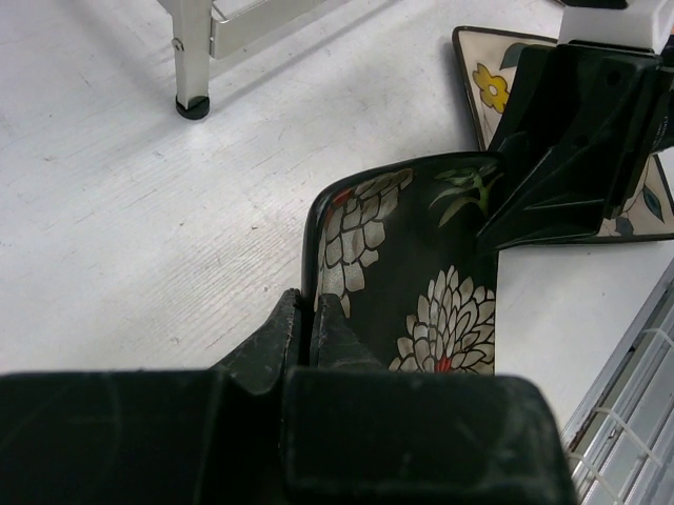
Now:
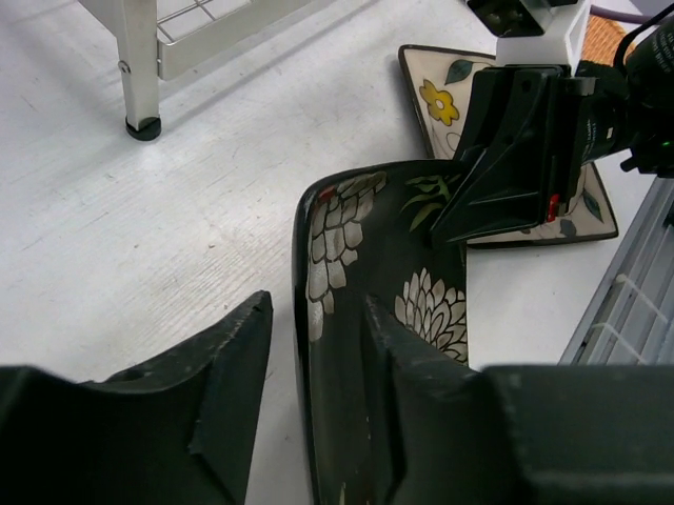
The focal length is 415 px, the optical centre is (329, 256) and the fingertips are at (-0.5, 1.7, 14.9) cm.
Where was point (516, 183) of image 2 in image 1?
[577, 187]
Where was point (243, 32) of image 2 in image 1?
[295, 10]
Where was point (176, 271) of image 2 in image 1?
[219, 251]
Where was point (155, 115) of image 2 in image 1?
[204, 94]
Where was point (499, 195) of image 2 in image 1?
[558, 200]
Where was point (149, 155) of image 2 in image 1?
[196, 134]
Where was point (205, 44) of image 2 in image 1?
[257, 23]
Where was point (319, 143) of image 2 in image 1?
[365, 127]
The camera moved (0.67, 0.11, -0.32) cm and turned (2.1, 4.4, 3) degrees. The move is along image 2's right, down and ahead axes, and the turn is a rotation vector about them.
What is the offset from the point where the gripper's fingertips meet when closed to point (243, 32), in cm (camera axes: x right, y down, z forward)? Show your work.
Same point in image 1: (295, 10)
Lens distortion: small
Without the rotation = (295, 10) rotated by (-2.1, -4.4, -3) degrees = (251, 31)
Shift in x = 251 - 243 = 8 px, too small to triangulate
Depth ≈ 28.3 cm
Right of the camera ≈ -5.9 cm
Down from the camera ≈ -15.5 cm
From the fingertips = (right, down, depth) - fingertips = (-5.9, -15.5, 28.3) - (-0.5, 1.7, 14.9) = (-5.4, -17.2, 13.4) cm
Would closing now pinch that exact spot? no
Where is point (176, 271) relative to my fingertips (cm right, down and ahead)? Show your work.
Same point in image 1: (219, 251)
Lens distortion: small
Without the rotation = (219, 251) rotated by (-2.1, -4.4, -3) degrees = (184, 273)
Shift in x = 184 - 176 = 8 px, too small to triangulate
Depth ≈ 27.1 cm
Right of the camera = (x - centre x) · depth / focal length = (176 - 329) · 27.1 / 415 = -10.0 cm
Down from the camera = (y - centre y) · depth / focal length = (271 - 256) · 27.1 / 415 = 1.0 cm
From the fingertips = (right, down, depth) - fingertips = (-10.0, 1.0, 27.1) - (-0.5, 1.7, 14.9) = (-9.5, -0.7, 12.2) cm
Would closing now pinch that exact spot? no
